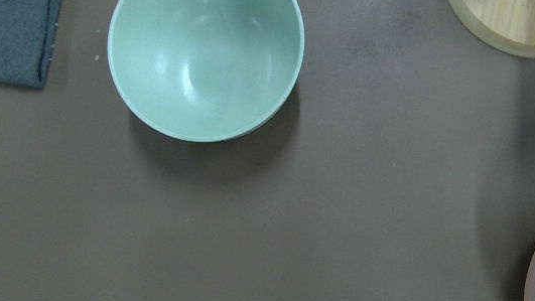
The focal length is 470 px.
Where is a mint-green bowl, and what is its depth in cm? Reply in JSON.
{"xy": [207, 46], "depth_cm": 36.4}
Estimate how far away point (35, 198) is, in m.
0.376
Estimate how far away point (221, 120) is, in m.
0.355
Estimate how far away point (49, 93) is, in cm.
37.9
